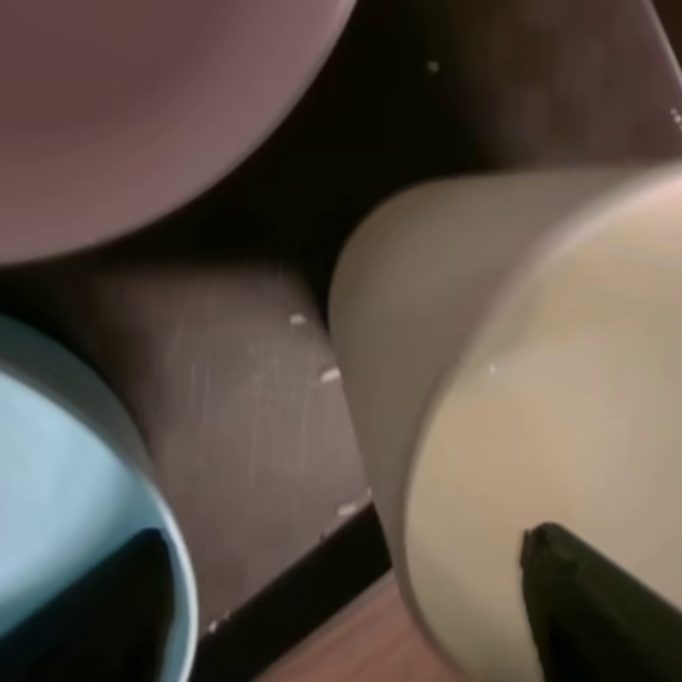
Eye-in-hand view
Operator: In this photo, is the cup seen at column 660, row 360 on the left or the right side of the gripper?
Robot: Right.
Operator: Would advancing the gripper 14 millimeters along its pointing direction leave the fingertips short of the point level with the cup seen at column 660, row 360? Answer yes or no.
Robot: Yes.
